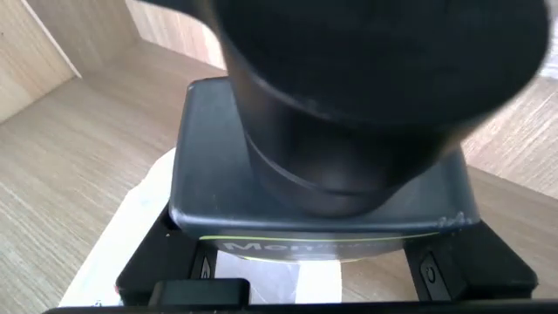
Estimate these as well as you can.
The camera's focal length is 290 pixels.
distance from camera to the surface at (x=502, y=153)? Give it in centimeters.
34.2 cm, roughly.
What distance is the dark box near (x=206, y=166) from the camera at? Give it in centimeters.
7.2 cm, roughly.
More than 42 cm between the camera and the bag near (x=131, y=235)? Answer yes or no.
no
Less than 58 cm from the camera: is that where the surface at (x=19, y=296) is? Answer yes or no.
yes
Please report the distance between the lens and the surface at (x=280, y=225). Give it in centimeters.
Maybe 6.7 cm.
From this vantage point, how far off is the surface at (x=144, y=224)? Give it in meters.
About 0.301 m.
